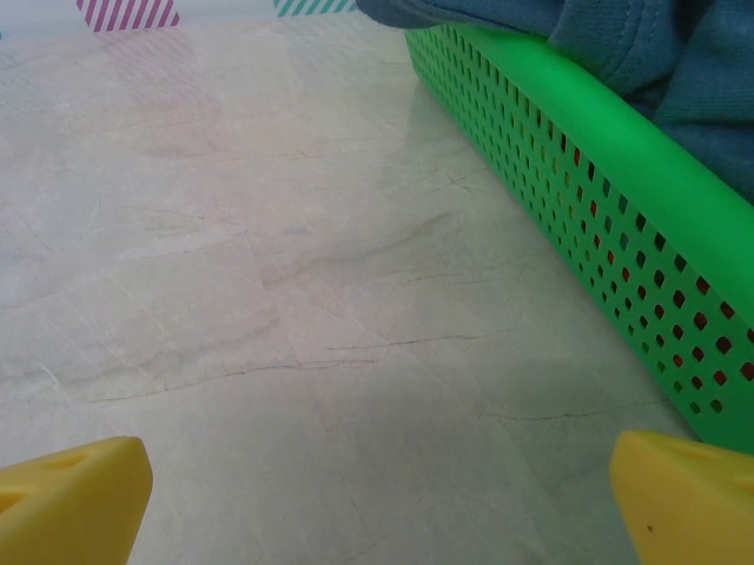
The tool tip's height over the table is 64 mm.
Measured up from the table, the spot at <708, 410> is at 25 mm.
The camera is 158 mm above the table.
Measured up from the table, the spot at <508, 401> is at 0 mm.
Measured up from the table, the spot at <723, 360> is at 48 mm.
